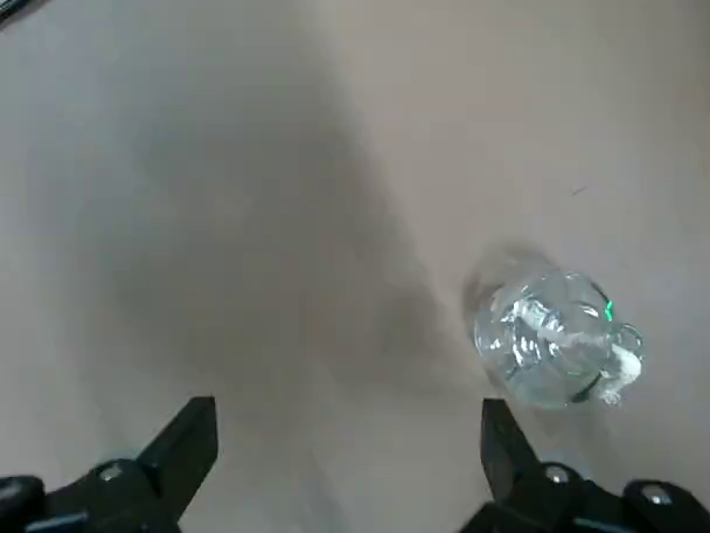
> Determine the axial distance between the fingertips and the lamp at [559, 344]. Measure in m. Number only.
0.092
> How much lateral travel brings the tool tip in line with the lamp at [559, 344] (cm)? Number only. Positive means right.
10.7
